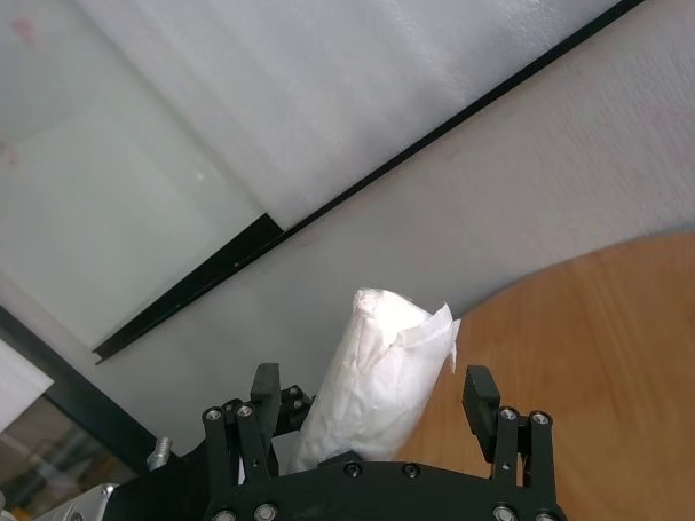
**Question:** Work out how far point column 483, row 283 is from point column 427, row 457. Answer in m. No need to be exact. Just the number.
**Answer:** 0.29

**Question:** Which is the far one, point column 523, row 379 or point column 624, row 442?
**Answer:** point column 523, row 379

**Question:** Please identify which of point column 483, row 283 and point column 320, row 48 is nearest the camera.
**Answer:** point column 320, row 48

